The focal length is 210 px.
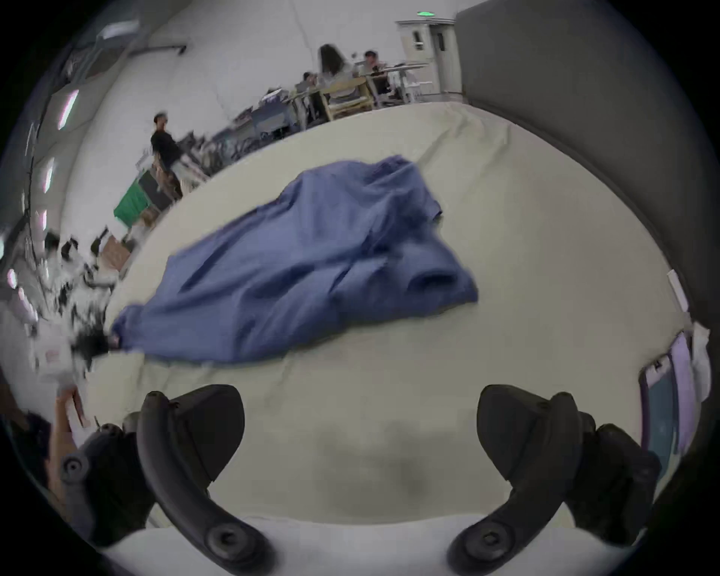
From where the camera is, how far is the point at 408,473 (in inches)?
4.67

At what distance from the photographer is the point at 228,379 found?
0.694ft

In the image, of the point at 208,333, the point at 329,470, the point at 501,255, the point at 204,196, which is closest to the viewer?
the point at 329,470

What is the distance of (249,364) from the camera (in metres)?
0.214

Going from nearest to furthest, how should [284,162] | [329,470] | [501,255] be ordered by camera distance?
1. [329,470]
2. [501,255]
3. [284,162]

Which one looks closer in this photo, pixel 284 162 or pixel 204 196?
pixel 284 162

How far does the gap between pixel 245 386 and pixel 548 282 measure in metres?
0.338

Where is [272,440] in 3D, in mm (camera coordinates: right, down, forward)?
(-84, 146, 160)

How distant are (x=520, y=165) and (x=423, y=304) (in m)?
0.336

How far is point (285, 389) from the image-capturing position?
18.7 cm

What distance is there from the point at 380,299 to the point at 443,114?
71.7 centimetres

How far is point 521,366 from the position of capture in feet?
0.439

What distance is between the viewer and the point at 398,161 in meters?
0.341

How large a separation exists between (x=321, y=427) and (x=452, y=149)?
49.2 cm

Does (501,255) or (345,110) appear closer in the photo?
(501,255)

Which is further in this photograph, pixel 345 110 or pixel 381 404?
pixel 345 110

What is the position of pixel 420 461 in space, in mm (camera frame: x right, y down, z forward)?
(45, 129, 121)

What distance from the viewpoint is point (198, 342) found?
0.236 metres

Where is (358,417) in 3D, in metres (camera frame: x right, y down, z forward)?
(-0.001, 0.105, 0.154)

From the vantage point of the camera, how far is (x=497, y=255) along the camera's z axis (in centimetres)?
19.5

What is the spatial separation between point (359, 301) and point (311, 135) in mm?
947

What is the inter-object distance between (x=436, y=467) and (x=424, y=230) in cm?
23.9

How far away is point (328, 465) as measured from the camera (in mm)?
137
